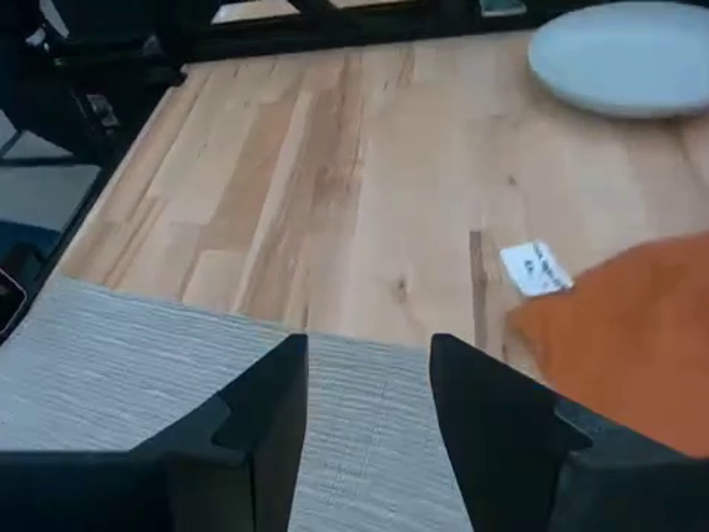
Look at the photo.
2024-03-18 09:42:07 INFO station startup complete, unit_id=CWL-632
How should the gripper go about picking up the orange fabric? Pinch a fold of the cloth gently and lift it slowly so it doesn't slip or drag other things along.
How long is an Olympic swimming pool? An Olympic swimming pool is 50 metres long.
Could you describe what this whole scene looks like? A wooden tabletop is seen from just behind two dark gripper fingers. A pale ribbed mat lies in front, with an orange cloth that has a white label on the right and a light-coloured round plate towards the back. Dark frames and equipment are visible beyond the table's edges.
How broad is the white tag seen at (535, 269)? 3.7 centimeters.
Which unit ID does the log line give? The log line gives the unit ID as CWL-632.
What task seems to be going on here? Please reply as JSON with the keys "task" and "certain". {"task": "possibly handling or arranging items such as a cloth and a plate on a table", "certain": false}
